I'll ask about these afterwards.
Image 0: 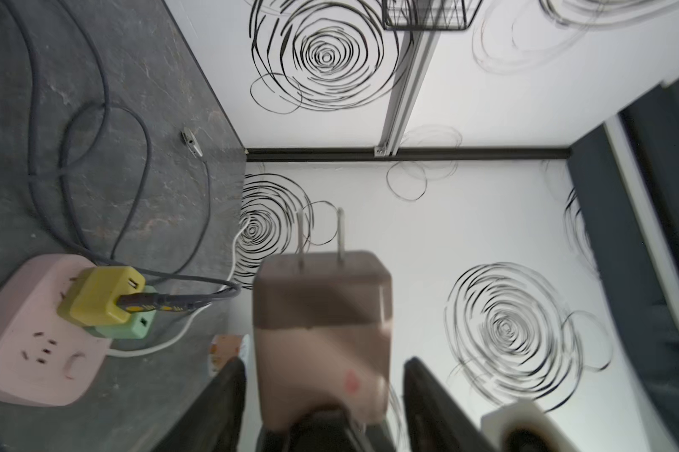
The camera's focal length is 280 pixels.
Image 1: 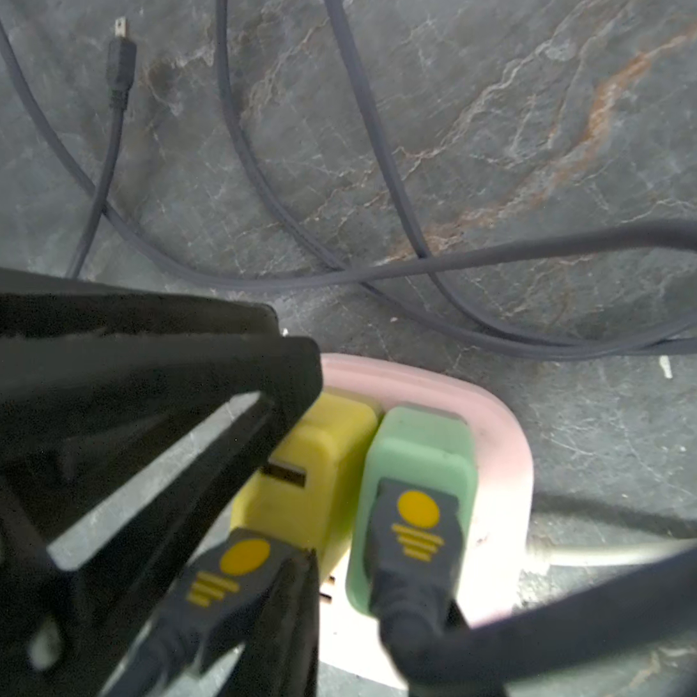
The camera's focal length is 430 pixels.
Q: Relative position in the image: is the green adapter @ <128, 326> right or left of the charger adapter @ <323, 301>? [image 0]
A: left
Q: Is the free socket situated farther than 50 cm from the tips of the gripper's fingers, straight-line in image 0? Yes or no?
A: no
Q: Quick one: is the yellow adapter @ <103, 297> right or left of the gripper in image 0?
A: left
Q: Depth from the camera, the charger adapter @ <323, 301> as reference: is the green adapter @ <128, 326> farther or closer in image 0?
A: farther
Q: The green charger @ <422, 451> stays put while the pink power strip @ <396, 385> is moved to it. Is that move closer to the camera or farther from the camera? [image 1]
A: closer
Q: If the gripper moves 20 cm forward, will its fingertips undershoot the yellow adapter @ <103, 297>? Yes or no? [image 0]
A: no
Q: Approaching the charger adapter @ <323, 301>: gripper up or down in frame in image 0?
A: up
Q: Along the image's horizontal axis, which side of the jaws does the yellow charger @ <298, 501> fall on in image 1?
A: left
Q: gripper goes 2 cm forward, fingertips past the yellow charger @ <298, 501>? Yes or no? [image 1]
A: yes
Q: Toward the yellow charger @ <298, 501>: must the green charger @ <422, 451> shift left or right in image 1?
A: left
